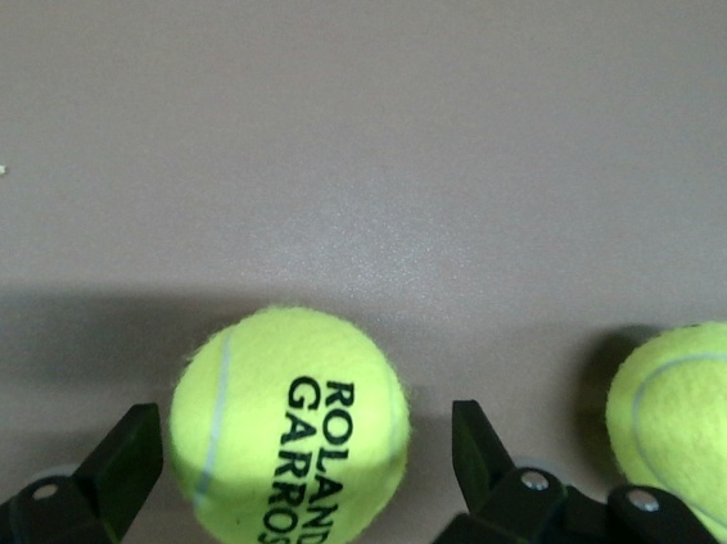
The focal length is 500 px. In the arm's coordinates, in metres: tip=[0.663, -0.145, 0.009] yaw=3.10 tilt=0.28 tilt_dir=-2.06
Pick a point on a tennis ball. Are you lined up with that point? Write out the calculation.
Tennis ball: at (290, 415)
Going straight down, the gripper lands at: (308, 418)
Gap right in the picture ≈ -0.006 m
Gap up in the picture ≈ 0.011 m
Picture right, in the arm's axes = (cos(yaw), sin(yaw)) = (cos(3.10), sin(3.10)) = (-0.999, 0.042)
Picture up, in the arm's axes = (-sin(yaw), cos(yaw)) = (-0.042, -0.999)
Move = gap right × picture right + gap up × picture up = -0.006 × (-0.999, 0.042) + 0.011 × (-0.042, -0.999) = (0.006, -0.011) m
New position = tip + move = (0.663, -0.145) + (0.006, -0.011) = (0.669, -0.156) m
Length of the move = √(0.006² + (-0.011)²) = 0.013 m
Lined up (within 0.02 m)? 0.013 < 0.02, so yes
